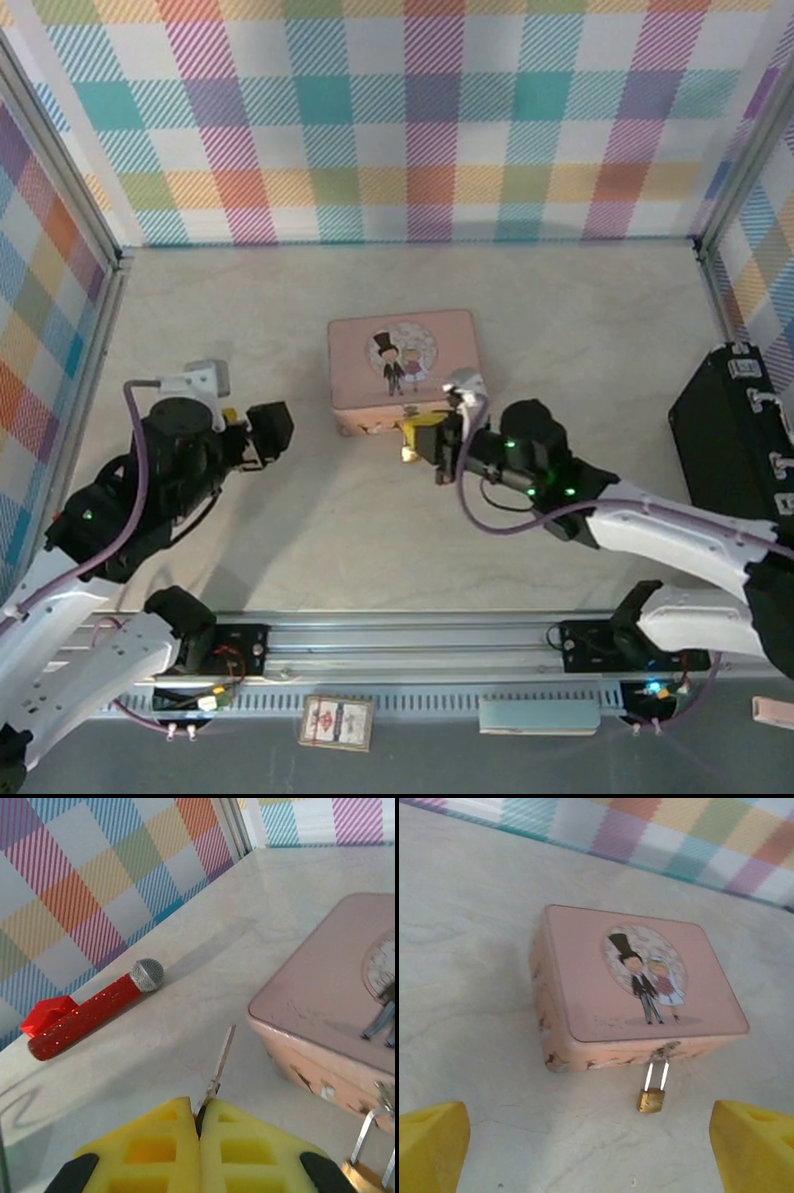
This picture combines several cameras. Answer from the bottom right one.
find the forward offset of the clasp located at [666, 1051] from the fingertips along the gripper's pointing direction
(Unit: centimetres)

23 centimetres or so.

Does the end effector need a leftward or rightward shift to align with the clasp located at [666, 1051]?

Right for the clasp located at [666, 1051].

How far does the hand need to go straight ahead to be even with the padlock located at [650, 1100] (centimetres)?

21 centimetres more.

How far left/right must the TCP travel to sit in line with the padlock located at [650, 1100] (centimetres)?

That's 7 centimetres right.

